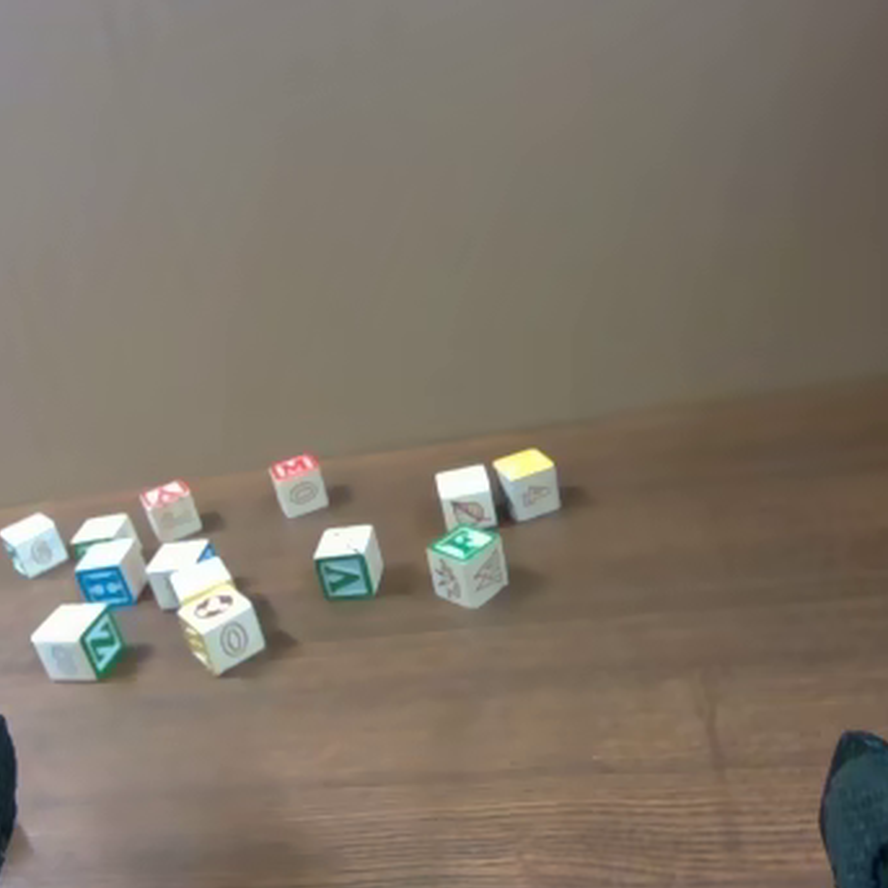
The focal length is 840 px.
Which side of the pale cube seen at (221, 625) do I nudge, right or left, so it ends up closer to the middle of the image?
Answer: Left.
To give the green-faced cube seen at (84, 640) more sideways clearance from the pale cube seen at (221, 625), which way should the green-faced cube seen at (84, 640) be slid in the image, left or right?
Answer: Left.
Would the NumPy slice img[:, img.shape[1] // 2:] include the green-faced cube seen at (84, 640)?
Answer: No.
